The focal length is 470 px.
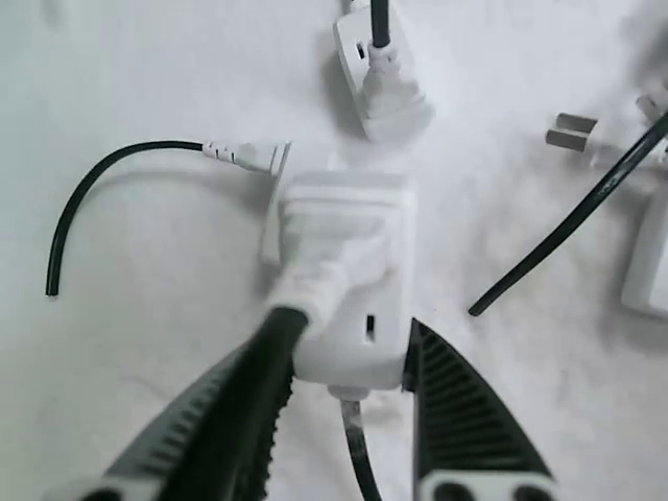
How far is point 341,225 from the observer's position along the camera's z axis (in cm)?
11.0

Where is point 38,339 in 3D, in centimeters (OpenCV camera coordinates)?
(-12.7, 4.2, 21.2)

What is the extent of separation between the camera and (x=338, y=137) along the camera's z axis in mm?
188

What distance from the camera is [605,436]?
0.564 ft

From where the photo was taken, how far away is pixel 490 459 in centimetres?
8.4

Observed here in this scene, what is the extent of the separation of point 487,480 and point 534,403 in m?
0.111

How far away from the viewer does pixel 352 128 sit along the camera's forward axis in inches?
7.37

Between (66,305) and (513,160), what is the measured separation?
0.639ft

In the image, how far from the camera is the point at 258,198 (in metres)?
0.195

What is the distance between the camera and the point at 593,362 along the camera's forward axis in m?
0.172

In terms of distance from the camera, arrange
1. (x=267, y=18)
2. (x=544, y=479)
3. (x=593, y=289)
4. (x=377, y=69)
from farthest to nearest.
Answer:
(x=267, y=18) > (x=593, y=289) > (x=377, y=69) > (x=544, y=479)

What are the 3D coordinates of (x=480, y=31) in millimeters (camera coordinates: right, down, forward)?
(57, -78, 174)

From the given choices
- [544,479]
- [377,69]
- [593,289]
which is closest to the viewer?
[544,479]

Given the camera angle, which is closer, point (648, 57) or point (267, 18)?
point (648, 57)

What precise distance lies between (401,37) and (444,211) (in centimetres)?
6.3

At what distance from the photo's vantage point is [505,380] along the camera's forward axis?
0.580 feet

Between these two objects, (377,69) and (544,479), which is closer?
(544,479)

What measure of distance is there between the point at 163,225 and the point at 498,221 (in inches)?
5.32

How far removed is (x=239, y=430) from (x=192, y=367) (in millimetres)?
118

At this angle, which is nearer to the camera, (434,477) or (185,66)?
(434,477)

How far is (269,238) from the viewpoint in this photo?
0.168 meters

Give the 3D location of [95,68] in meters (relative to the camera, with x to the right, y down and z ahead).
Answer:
(-0.100, -0.077, 0.208)

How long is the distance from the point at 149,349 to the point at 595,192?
0.182 meters
